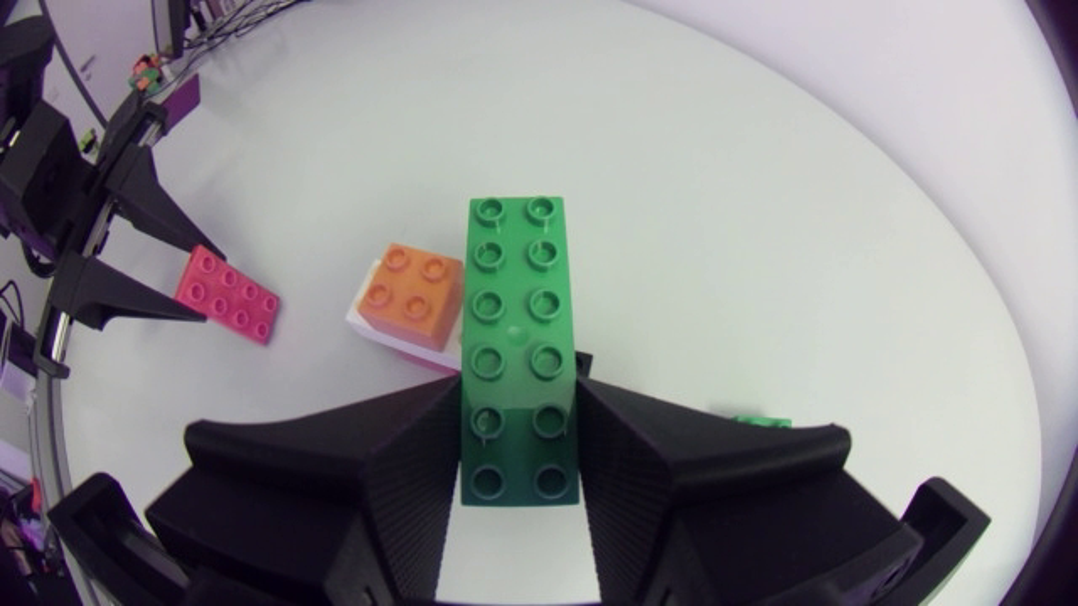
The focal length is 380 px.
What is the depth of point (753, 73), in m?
0.312
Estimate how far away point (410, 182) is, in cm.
24.1
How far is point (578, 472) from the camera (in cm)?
9.5
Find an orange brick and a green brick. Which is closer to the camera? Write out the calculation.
Orange brick: at (410, 303), depth ≈ 13.0 cm
Green brick: at (517, 359), depth ≈ 10.5 cm
Comparison: 10.5 < 13.0
Answer: green brick
